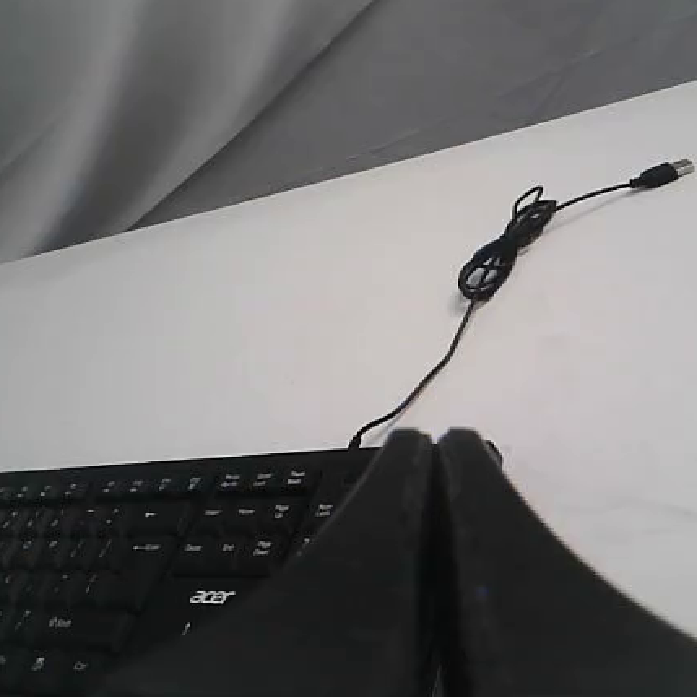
Q: What's the horizontal offset of the keyboard at pixel column 98, row 548 from the tool tip in this view?
A: Left: 15.7 cm
Q: In the approach direction, what's the distance between the fingertips and the keyboard at pixel column 98, row 548?
A: 22.9 cm
Q: In the wrist image, what vertical offset does the keyboard at pixel column 98, row 548 have from the end effector's pointing axis?
A: Down: 17.6 cm
